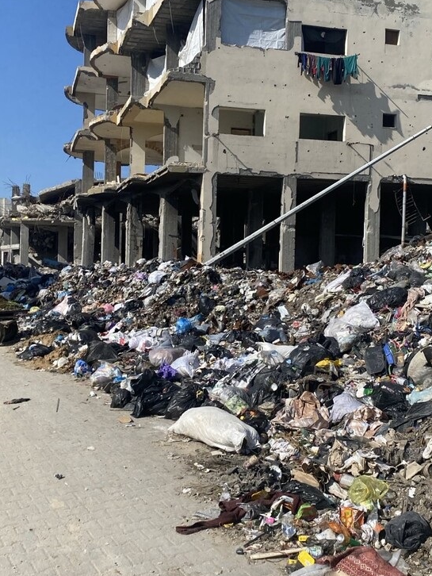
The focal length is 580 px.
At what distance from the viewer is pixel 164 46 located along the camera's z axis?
23.3 meters

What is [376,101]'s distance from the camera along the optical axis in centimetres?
2145

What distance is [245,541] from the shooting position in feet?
13.8

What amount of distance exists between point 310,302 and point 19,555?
7.76m

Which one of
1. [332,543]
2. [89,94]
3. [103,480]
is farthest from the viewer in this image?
[89,94]

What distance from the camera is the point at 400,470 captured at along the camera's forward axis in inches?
192

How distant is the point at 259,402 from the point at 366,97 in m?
17.3

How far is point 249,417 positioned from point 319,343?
227cm

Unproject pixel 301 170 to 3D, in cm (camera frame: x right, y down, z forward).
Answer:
(300, -414, 2057)

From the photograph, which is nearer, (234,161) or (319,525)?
(319,525)

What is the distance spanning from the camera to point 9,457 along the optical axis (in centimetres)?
578

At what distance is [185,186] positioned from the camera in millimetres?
21344

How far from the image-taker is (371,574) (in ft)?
12.1

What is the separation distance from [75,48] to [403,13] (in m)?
19.0

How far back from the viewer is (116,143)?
29370mm

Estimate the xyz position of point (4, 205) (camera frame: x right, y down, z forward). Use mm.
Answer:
(-26148, -10230, 69463)

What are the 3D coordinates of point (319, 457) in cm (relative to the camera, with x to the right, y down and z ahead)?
(95, 157, 552)

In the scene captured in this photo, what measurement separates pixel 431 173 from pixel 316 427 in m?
18.3

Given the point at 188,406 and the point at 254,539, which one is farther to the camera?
the point at 188,406

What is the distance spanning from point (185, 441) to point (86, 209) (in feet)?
87.3

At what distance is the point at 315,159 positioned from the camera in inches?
819

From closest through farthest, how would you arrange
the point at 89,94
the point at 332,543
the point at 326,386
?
the point at 332,543 → the point at 326,386 → the point at 89,94
